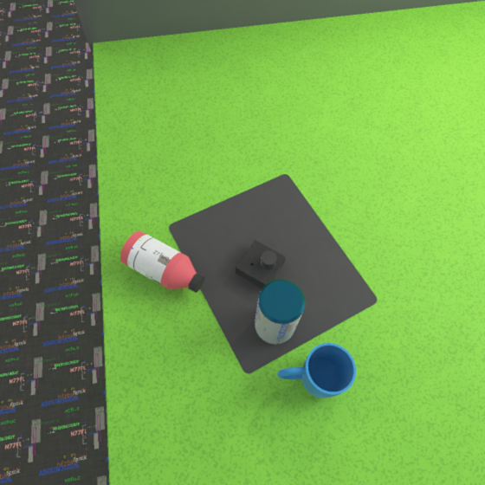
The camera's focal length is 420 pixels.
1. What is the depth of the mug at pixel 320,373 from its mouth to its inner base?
About 7.1 cm.
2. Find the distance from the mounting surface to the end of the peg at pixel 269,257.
About 2.1 cm.
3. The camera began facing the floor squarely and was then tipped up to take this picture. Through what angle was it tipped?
About 27 deg.
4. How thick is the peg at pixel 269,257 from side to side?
About 2.6 cm.
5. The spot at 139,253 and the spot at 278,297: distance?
About 24.6 cm.
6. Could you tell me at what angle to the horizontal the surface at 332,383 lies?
About 0 deg.
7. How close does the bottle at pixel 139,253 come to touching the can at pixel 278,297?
About 10.3 cm.
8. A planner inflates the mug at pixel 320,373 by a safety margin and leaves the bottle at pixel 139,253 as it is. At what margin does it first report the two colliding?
About 18.2 cm.
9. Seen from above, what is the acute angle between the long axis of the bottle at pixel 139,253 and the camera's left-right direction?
About 30 deg.
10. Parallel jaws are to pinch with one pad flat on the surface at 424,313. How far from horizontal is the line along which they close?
About 90 deg.
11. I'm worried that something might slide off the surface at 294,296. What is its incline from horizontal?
About 0 deg.
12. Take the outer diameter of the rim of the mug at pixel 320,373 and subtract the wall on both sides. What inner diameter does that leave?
About 6.4 cm.
